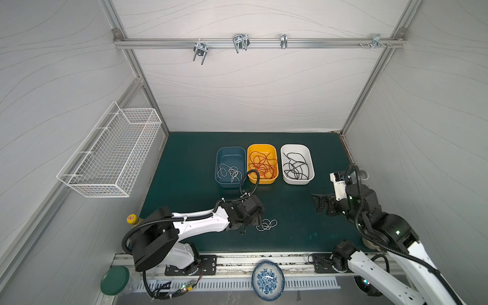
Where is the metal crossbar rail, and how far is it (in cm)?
(118, 43), 78.6 cm
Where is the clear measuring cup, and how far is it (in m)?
(362, 172), 0.823 m
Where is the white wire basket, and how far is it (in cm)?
(107, 163), 68.6 cm
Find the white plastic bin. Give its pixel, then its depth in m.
(298, 168), 1.048 m
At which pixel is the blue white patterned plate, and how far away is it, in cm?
(268, 281), 71.0 cm
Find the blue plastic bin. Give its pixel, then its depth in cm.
(231, 162), 108.2 cm
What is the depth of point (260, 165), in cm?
105.7
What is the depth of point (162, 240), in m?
0.424
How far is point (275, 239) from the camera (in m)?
0.823
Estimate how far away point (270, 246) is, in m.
0.804
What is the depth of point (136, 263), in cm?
41.7
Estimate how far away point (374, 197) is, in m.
0.484
